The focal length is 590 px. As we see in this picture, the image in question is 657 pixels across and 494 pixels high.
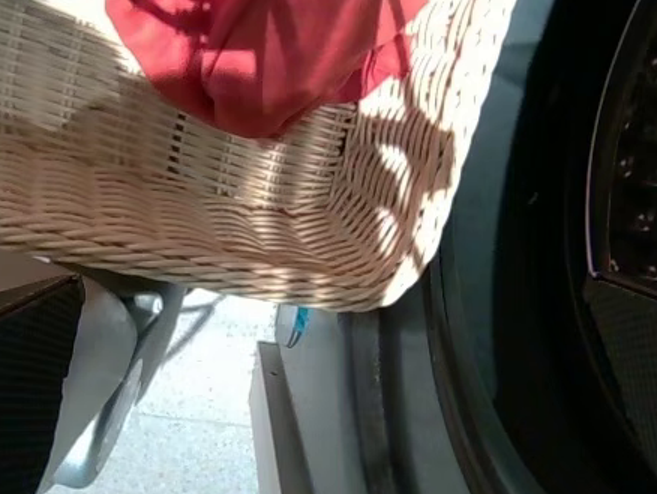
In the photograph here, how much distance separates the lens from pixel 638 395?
9.5cm

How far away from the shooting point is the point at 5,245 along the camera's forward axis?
0.637ft

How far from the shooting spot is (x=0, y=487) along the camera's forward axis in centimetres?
7.2

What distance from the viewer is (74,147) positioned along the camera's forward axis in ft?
0.793

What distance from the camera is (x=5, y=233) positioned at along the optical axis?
19.3cm

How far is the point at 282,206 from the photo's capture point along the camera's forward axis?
27.2 cm
